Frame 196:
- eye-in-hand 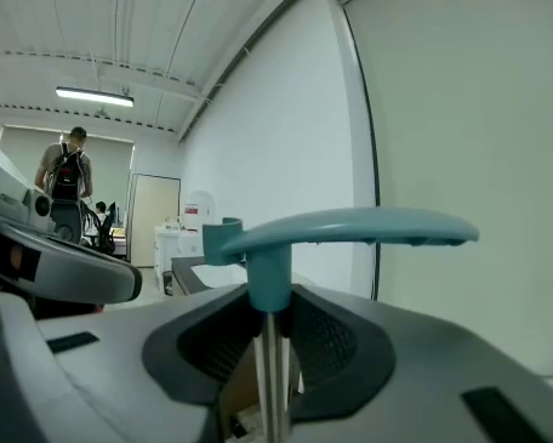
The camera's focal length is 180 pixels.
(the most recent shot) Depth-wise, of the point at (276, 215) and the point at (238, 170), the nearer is the point at (276, 215).
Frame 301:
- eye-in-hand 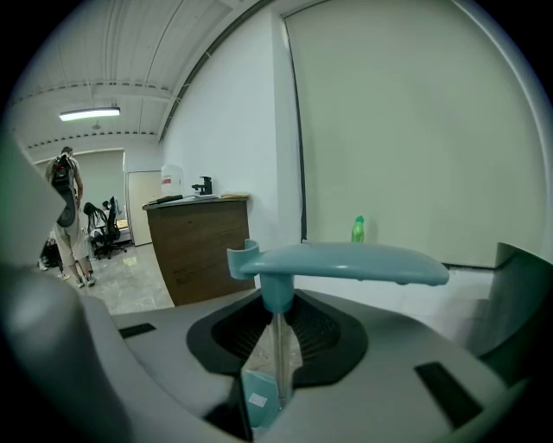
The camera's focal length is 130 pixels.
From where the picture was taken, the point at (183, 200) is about 0.49 m away.
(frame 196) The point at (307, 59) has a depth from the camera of 0.85 m.
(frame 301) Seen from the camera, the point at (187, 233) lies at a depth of 0.49 m.
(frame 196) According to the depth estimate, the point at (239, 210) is 1.47 m from the camera.
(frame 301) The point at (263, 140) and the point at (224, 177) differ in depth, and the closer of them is the point at (263, 140).
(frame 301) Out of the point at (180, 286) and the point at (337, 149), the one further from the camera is the point at (337, 149).
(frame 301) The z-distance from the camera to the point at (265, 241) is 0.70 m.
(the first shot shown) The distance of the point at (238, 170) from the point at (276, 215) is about 0.68 m.
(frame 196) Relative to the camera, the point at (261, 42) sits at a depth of 1.29 m.
